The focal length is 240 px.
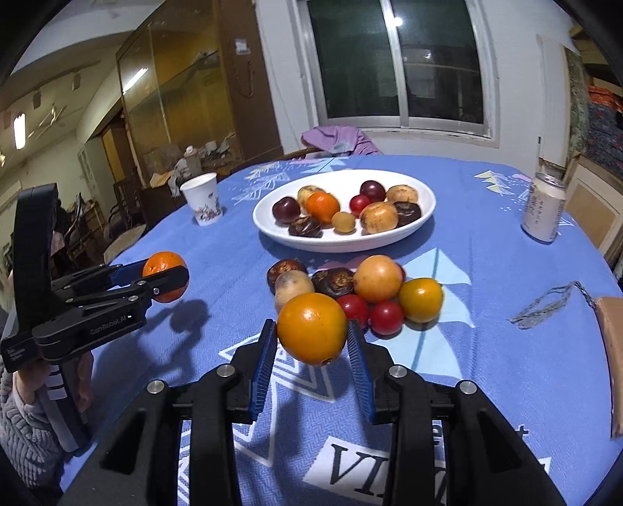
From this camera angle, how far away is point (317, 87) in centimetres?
125.7

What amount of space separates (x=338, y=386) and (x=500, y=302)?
170 mm

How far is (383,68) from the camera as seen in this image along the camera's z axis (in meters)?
1.039

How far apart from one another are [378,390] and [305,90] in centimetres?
161.7

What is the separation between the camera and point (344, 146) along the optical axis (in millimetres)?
1061

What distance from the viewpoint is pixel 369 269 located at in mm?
182

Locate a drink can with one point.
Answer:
[543,210]

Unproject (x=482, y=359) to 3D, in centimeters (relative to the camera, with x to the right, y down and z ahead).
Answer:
(12.9, 7.2, 13.9)

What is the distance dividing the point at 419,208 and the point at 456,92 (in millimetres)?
1369

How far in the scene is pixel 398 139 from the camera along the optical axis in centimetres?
121.3

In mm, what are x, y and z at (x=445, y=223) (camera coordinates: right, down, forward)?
(184, -59, 296)

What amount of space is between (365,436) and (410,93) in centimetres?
157.9

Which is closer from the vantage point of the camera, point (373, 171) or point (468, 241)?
point (468, 241)

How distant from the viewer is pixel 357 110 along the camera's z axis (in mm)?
1303

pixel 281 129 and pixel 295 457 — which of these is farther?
pixel 281 129

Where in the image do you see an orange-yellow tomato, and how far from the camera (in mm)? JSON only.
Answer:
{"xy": [311, 329], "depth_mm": 113}

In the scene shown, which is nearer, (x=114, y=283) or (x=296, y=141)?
(x=114, y=283)

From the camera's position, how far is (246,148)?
3.925 feet

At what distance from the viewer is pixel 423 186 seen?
1.037 ft
